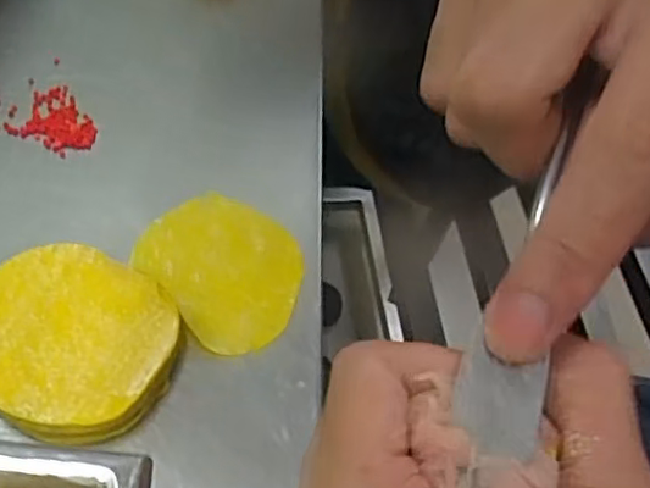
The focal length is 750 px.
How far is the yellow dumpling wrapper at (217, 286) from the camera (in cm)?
31.9
